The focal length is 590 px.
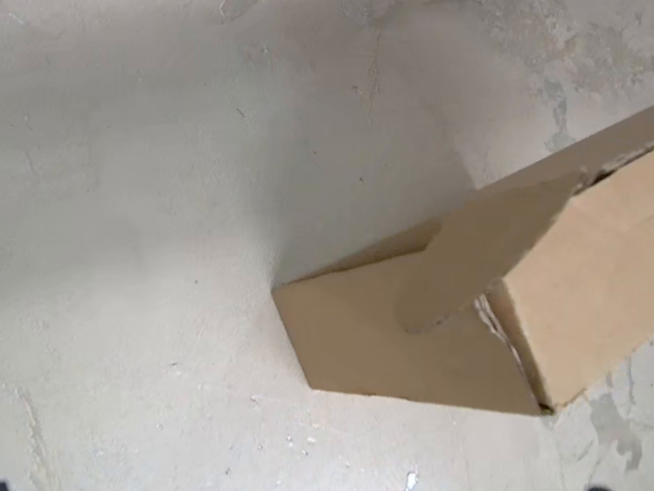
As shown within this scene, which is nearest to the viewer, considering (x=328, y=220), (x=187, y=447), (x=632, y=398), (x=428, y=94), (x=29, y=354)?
(x=29, y=354)

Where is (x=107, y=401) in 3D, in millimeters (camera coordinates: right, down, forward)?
(-98, 64, 264)

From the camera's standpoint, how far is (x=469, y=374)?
19.3 cm

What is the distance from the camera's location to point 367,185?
0.34 metres

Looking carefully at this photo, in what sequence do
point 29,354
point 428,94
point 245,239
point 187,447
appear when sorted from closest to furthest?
point 29,354 → point 187,447 → point 245,239 → point 428,94

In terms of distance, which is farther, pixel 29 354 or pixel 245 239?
pixel 245 239

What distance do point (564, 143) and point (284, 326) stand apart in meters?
0.24

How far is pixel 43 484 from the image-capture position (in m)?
0.25

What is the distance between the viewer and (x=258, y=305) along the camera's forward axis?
0.989ft

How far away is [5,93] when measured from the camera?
263 millimetres

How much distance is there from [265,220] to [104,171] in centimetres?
8.4

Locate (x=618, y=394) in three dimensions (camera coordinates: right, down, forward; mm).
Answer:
(186, 87, 399)

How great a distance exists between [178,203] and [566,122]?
0.941 ft

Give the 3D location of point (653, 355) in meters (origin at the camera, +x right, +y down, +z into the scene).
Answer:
(0.221, 0.068, 0.420)

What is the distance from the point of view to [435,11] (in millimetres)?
389

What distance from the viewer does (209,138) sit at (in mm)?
304

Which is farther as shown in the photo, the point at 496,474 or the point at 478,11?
the point at 478,11

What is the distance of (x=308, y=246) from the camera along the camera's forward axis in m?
0.32

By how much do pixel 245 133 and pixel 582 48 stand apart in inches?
11.34

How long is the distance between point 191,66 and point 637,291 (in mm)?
230

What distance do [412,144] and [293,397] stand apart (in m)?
0.16

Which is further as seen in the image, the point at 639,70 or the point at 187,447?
the point at 639,70

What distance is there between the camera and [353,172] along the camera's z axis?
339 millimetres
